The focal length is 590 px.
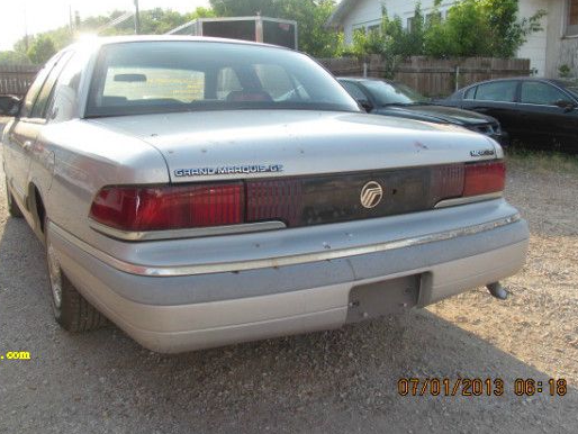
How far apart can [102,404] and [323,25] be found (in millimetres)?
25762

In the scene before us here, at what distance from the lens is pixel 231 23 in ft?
51.4

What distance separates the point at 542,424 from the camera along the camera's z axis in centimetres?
257

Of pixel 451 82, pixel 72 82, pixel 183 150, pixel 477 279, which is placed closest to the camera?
pixel 183 150

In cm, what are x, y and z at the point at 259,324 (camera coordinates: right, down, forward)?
(-11, 39, 219)

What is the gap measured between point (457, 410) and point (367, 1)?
2351cm

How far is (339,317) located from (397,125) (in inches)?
42.9

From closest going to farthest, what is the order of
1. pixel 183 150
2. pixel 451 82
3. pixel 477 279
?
1. pixel 183 150
2. pixel 477 279
3. pixel 451 82

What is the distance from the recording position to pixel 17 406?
261cm

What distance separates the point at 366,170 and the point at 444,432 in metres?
1.14

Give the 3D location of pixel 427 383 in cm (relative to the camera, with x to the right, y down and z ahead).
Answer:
(66, 79, 286)

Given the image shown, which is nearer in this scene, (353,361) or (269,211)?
(269,211)

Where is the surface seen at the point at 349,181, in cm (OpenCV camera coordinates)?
(25, -15, 243)

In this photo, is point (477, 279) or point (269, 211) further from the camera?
point (477, 279)

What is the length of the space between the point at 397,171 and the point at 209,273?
0.96 m

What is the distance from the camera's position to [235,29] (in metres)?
15.7

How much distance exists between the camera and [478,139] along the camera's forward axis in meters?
2.87

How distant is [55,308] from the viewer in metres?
3.32

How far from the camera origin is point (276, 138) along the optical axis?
7.82ft

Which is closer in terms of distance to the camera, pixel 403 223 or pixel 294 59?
pixel 403 223

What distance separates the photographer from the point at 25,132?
3.84m

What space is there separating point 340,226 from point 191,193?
0.63 meters

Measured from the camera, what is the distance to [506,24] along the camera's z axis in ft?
53.6
